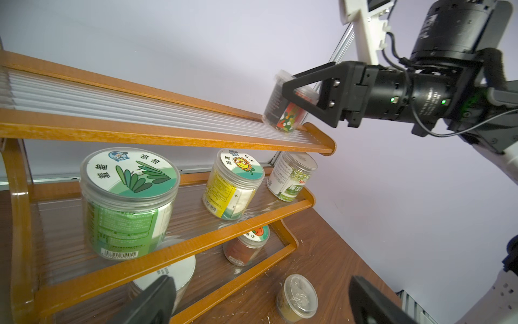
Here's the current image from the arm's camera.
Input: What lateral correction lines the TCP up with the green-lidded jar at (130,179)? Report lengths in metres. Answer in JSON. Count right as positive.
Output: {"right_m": -0.13}
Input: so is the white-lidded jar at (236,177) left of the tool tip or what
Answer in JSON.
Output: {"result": true}
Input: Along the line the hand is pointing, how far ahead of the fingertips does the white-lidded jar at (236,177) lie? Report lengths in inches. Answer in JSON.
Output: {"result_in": 7}
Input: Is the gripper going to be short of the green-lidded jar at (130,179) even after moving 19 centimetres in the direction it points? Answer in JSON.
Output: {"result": false}
